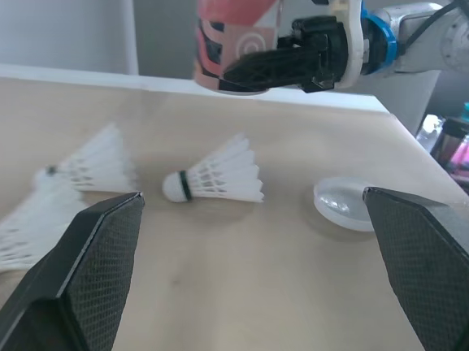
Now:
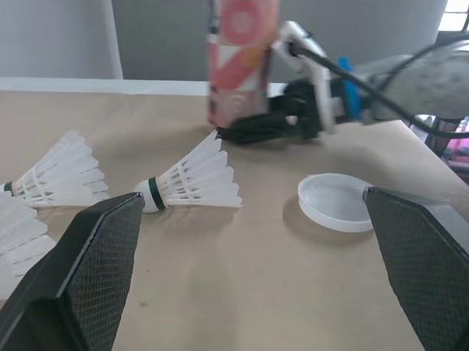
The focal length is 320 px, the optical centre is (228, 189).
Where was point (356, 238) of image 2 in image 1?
[366, 237]
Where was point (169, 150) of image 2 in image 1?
[194, 145]
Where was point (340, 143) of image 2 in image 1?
[355, 148]
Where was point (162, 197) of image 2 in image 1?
[190, 188]
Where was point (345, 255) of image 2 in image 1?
[355, 251]
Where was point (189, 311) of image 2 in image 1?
[215, 290]
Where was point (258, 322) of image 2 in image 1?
[275, 303]
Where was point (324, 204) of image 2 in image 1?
[338, 204]
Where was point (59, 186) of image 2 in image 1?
[98, 173]
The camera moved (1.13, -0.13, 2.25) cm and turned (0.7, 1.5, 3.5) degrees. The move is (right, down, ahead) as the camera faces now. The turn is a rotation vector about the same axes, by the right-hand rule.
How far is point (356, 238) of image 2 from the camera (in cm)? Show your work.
In image 1: (366, 237)
Lens distortion: small
Corrected for the turn = (366, 237) rotated by (-0.7, -1.5, -3.5) degrees = (359, 232)
Disparity in y = 232 - 238 = -6 px, too small to triangulate
Estimated depth ≈ 22.1 cm
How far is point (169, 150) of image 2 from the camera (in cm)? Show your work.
In image 1: (194, 145)
Lens distortion: small
Corrected for the turn = (194, 145) rotated by (-0.7, -1.5, -3.5) degrees = (183, 151)
Disparity in x = 183 - 169 = 14 px
Pixels from centre = 183 - 228 = -45 px
Depth = (focal length · move right - pixels from centre · move ahead) / disparity = (320 · 1.13 - (-45) · 2.25) / 14 = (361.6 - (-101.25)) / 14 = 462.85 / 14 = 33.1 cm
